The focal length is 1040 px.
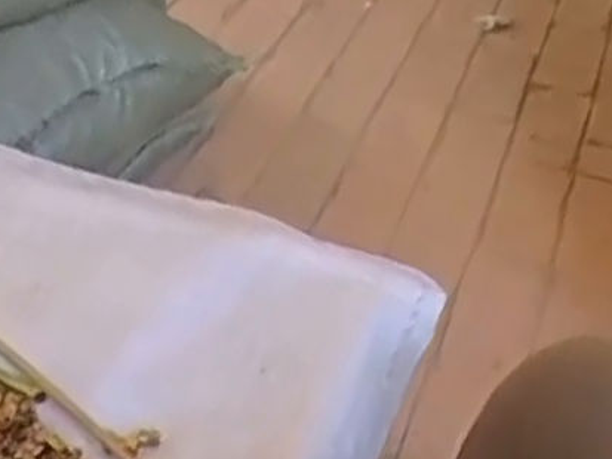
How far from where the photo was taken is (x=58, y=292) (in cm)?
64.0

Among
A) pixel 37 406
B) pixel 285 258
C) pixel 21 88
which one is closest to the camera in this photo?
pixel 37 406

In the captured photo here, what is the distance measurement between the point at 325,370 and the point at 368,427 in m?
0.041

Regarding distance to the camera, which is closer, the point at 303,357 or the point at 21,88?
the point at 303,357

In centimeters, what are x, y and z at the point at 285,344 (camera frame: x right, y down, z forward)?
(-1.2, 6.7, 62.6)

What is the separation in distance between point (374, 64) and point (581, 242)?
20.72 inches

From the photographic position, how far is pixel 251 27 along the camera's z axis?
6.246 ft

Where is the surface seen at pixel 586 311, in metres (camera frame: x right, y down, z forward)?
(0.408, 0.119, 1.514)

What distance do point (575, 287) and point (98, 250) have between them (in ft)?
3.288

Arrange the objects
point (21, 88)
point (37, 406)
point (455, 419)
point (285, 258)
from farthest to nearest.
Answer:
point (455, 419) > point (21, 88) > point (285, 258) > point (37, 406)

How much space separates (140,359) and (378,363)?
144 millimetres

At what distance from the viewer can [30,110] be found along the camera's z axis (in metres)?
1.133

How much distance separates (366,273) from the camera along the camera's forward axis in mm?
681

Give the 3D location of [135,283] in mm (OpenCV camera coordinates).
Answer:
(-103, 32, 643)

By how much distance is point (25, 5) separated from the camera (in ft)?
3.735

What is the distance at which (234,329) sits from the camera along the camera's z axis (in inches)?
24.83

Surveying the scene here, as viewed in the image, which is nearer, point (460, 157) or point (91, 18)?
point (91, 18)

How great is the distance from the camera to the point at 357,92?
1810 mm

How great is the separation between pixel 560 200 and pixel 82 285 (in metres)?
1.049

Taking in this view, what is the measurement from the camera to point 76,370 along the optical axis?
602 mm

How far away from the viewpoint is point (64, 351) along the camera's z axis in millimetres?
610

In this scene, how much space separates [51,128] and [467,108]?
67.6 centimetres

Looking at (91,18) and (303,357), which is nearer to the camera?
(303,357)
